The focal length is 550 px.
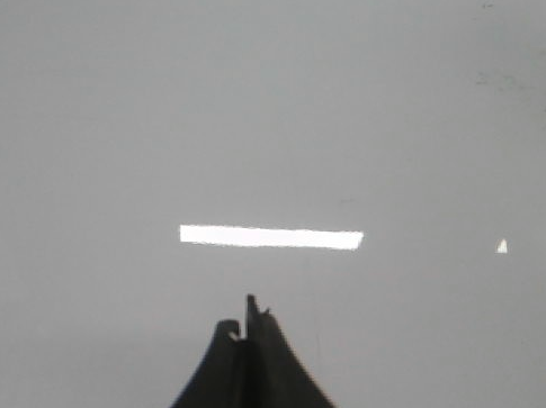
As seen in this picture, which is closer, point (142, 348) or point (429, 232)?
point (142, 348)

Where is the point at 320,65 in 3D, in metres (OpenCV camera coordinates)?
(0.033, -0.097, 0.394)

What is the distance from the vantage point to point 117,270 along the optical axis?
36.2 cm

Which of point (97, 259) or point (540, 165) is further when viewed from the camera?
point (540, 165)

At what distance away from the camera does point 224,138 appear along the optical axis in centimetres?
38.2

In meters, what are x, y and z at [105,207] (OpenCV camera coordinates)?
(-0.113, 0.002, 0.368)

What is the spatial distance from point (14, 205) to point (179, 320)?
5.33 inches

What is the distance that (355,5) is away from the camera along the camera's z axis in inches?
15.83

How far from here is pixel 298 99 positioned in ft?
1.28

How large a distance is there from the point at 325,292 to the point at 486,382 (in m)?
0.12

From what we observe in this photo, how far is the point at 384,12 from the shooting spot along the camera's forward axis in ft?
1.32

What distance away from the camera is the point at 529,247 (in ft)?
1.27

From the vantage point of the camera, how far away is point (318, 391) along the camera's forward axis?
0.08 meters

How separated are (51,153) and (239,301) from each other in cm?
16.3

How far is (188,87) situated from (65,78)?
0.09 metres

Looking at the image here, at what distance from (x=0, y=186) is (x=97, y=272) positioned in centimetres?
8.8

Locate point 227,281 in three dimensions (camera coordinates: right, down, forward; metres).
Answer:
(-0.030, 0.052, 0.367)

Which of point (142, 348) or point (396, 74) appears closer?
point (142, 348)

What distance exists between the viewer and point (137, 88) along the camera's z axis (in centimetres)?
38.2

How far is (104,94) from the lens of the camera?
0.38 meters

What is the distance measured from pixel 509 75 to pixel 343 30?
0.12 meters
